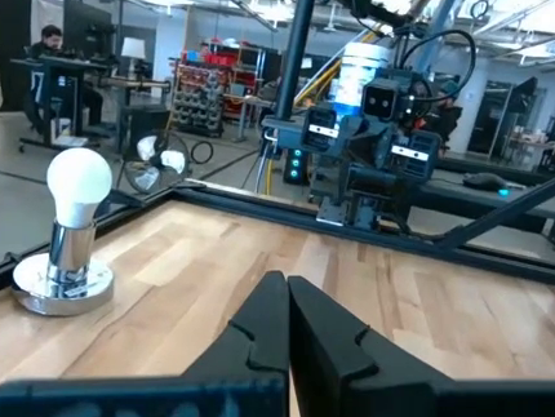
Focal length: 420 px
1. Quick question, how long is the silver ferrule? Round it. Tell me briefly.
Roughly 5 centimetres.
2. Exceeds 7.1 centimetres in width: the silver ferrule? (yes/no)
no
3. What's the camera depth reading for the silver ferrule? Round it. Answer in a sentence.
It's 35 centimetres away.
